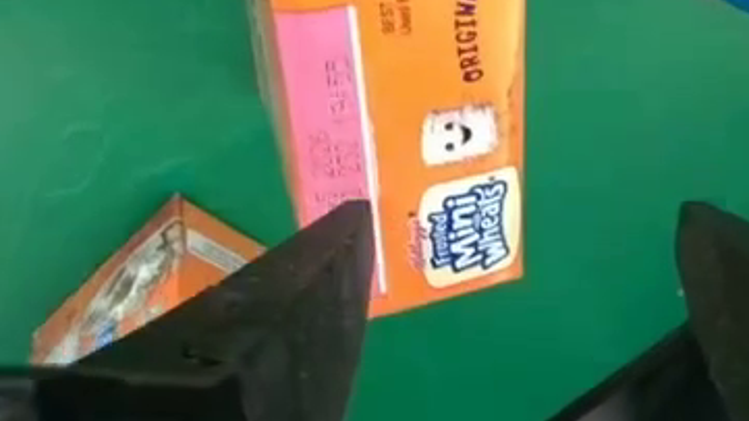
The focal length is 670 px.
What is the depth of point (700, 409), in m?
0.387
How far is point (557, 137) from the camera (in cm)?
28.0
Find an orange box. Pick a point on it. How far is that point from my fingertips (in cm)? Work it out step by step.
Where the fingertips would meet: at (528, 230), depth ≈ 11.0 cm
Orange box: at (181, 254), depth ≈ 20.6 cm
Forward = object depth − fingertip depth = 20.6 − 11.0 = 9.6 cm
Right of the fingertips ≈ -9.8 cm
Down from the fingertips ≈ 2.4 cm
Distance = √(forward² + right² + down²) = √(9.6² + (-9.8)² + 2.4²) = 13.9 cm
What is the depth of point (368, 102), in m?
0.109
